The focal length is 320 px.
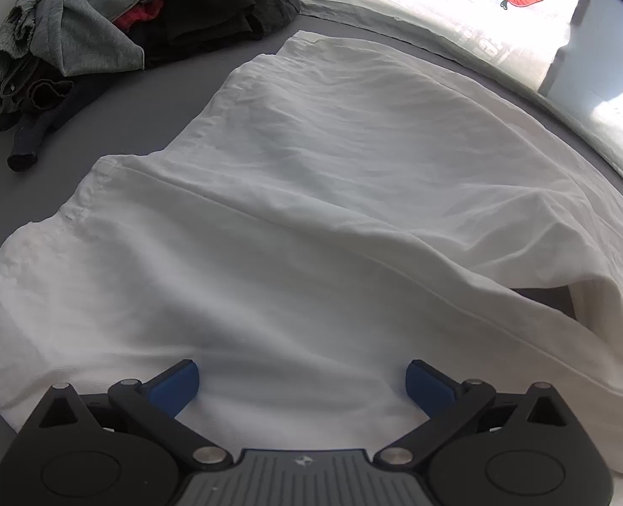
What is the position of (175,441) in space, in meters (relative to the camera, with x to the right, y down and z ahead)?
(-0.032, 0.043, 0.058)

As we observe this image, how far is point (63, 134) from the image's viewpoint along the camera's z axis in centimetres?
24.8

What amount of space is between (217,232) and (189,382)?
3.34 inches

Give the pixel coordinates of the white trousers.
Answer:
(303, 192)

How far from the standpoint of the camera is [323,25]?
39.0 cm

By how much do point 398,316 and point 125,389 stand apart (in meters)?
0.121

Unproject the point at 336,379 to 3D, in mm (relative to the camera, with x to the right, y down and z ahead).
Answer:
(12, 57, 133)

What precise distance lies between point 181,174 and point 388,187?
136 mm

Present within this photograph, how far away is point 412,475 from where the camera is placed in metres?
0.048

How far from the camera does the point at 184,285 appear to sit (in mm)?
150

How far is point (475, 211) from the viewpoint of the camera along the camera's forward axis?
6.89 inches

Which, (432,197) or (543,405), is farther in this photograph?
(432,197)

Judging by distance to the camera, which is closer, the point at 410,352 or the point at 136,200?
the point at 410,352

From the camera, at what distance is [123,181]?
19.0 centimetres

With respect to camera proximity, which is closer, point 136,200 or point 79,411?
point 79,411

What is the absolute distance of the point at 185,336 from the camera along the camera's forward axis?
0.139m

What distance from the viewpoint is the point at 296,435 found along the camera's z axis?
0.118 m

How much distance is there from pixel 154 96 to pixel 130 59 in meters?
0.083
